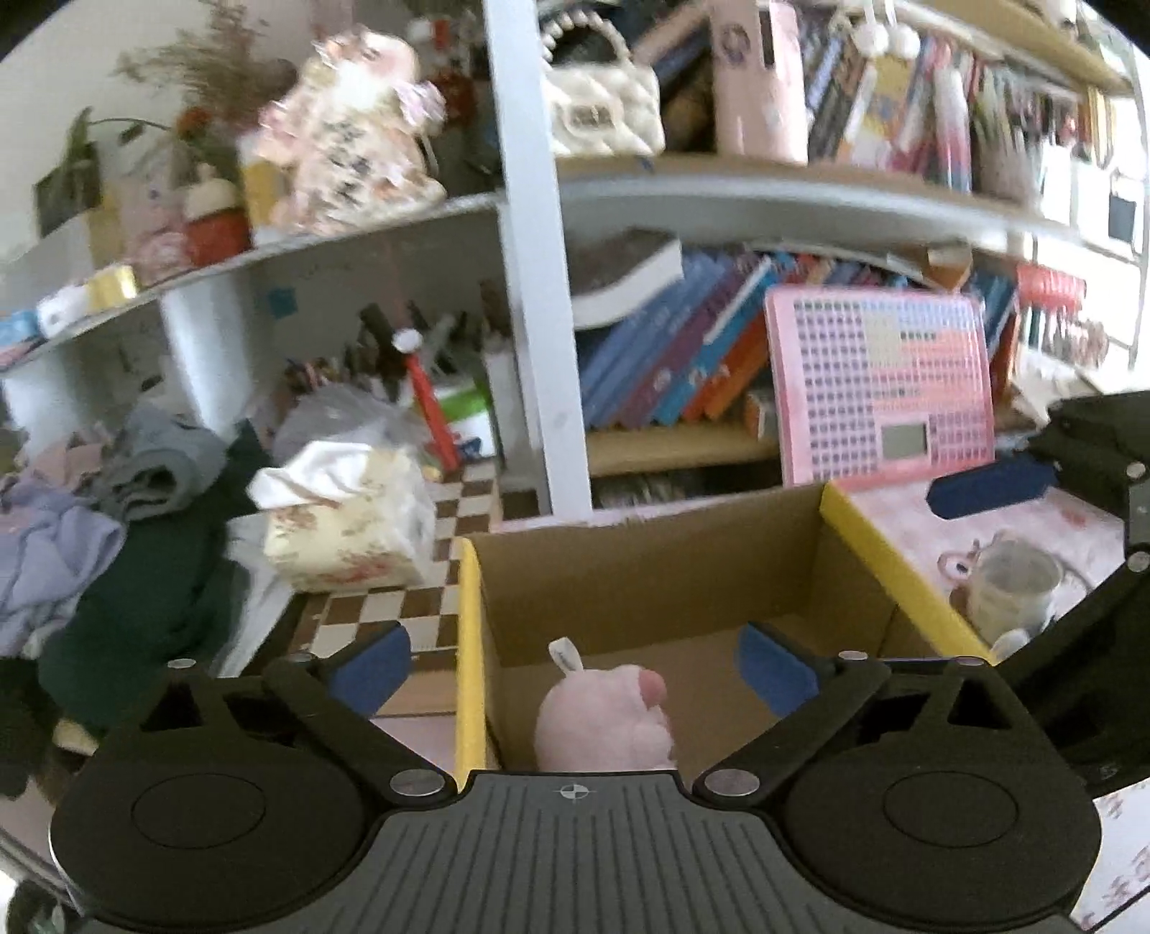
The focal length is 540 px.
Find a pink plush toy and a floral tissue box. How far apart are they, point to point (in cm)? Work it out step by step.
Pink plush toy: at (604, 723), depth ≈ 24.8 cm
Floral tissue box: at (346, 521), depth ≈ 35.5 cm
Gap in the image plane ≈ 20.0 cm
Depth gap = 35.5 − 24.8 = 10.7 cm
Distance = √(gap in the image plane² + depth gap²) = √(20.0² + 10.7²) = 22.7 cm
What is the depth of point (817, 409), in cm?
51.0
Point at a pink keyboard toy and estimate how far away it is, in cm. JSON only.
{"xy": [881, 392], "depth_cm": 51.2}
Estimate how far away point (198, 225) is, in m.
0.40
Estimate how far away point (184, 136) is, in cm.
45.4
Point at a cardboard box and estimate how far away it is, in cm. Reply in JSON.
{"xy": [647, 568], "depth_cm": 33.9}
